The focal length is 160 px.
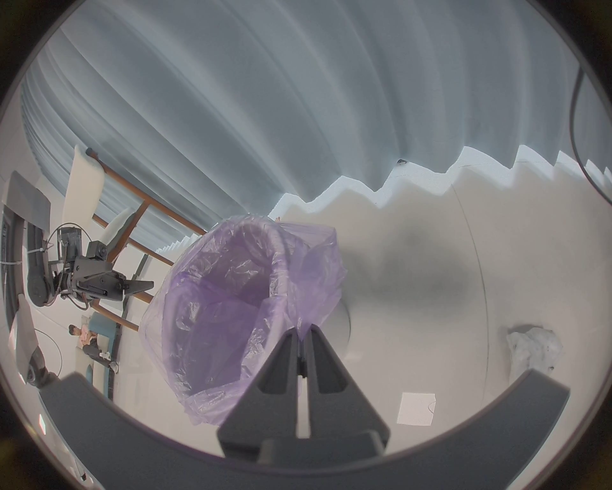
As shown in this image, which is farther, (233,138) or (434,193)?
(233,138)

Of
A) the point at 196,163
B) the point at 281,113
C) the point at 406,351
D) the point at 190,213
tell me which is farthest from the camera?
the point at 190,213

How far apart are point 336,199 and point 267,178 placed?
0.251m

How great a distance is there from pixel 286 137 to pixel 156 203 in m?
0.599

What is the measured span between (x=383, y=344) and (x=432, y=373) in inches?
3.86

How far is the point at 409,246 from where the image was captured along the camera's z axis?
0.992 feet

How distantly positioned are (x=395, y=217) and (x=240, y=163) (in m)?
0.466

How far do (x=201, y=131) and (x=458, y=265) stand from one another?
680 mm

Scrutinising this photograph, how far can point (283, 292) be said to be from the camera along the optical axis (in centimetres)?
10.2

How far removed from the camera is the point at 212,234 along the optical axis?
200 mm

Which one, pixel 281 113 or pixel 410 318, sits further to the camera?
pixel 281 113

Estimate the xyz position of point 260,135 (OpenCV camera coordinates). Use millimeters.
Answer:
(-106, -257, 341)

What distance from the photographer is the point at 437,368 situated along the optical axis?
6.98 inches

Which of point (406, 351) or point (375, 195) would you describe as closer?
point (406, 351)

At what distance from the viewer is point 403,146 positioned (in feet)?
1.108

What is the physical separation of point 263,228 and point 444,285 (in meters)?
0.307

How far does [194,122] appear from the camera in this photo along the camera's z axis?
339 millimetres

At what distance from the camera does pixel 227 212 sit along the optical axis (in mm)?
659

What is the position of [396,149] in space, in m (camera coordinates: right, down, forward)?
(0.223, -0.233, 0.341)

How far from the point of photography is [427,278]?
0.256 meters

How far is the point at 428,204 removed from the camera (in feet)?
1.027

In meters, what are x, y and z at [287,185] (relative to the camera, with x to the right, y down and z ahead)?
(-0.059, -0.196, 0.525)

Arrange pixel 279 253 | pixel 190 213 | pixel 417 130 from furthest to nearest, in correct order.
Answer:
pixel 190 213, pixel 417 130, pixel 279 253
